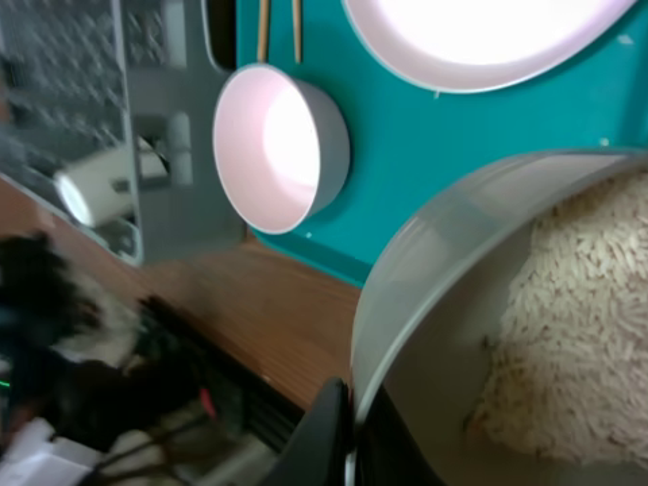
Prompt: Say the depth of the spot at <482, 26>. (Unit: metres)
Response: Roughly 0.230 m.

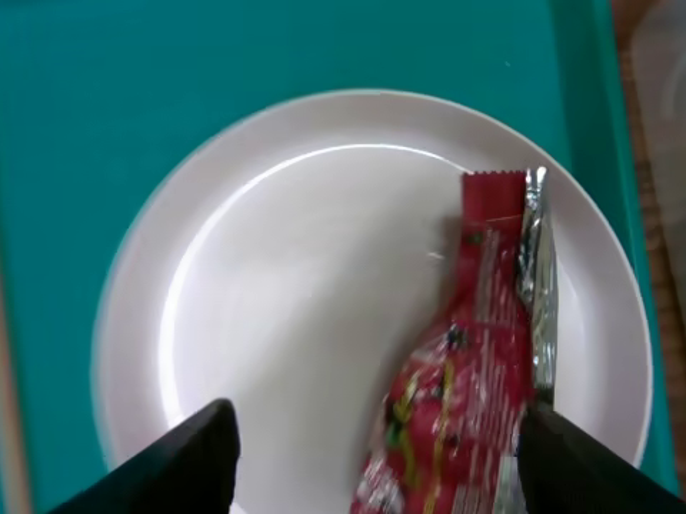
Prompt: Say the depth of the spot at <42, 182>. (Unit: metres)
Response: Roughly 0.210 m.

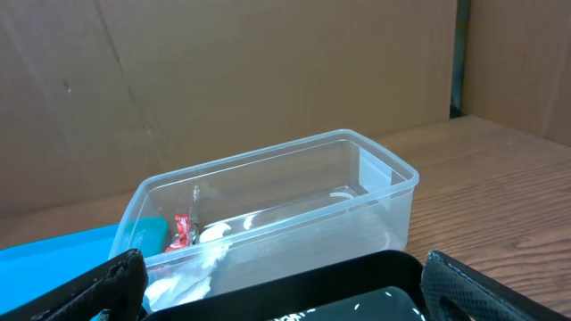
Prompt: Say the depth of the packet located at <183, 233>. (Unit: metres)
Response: Roughly 0.372 m.

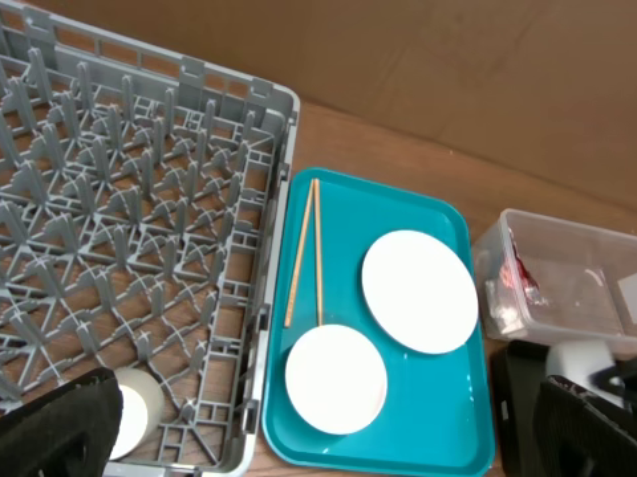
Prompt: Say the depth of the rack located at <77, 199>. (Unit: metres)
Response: Roughly 0.522 m.

